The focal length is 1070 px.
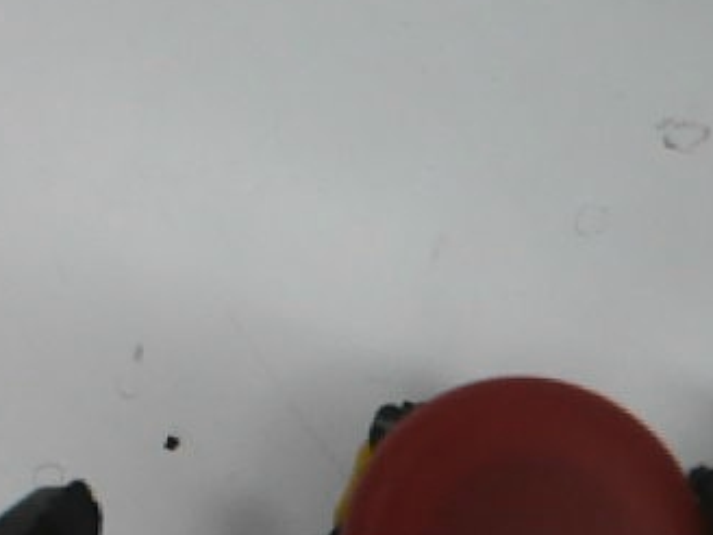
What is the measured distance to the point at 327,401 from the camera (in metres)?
0.187

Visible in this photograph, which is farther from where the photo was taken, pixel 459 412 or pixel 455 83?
pixel 455 83

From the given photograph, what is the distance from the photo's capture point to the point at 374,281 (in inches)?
7.51

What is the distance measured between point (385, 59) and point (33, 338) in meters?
0.080

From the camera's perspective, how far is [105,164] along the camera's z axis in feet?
0.641

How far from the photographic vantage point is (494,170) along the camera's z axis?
19.5 centimetres

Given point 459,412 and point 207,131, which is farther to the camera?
point 207,131

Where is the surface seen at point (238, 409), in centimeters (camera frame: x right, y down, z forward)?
(-2.1, 2.5, 18.7)

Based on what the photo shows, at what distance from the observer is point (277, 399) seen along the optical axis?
7.37 inches

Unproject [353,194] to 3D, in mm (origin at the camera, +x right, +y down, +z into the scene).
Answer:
(-1, -13, 194)

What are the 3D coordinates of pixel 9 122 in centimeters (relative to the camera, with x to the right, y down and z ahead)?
(-6.2, -2.6, 19.7)

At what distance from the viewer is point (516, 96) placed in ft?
0.647

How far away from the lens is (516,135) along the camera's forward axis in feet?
0.642

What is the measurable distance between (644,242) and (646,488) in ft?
0.291

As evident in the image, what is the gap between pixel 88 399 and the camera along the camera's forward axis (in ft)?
0.615

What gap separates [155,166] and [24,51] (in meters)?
0.032

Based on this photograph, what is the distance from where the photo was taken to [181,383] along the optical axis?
0.188 meters

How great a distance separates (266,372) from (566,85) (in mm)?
76

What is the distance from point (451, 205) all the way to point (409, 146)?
13mm

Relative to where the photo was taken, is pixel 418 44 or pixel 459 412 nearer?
pixel 459 412

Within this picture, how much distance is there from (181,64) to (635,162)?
3.34 inches
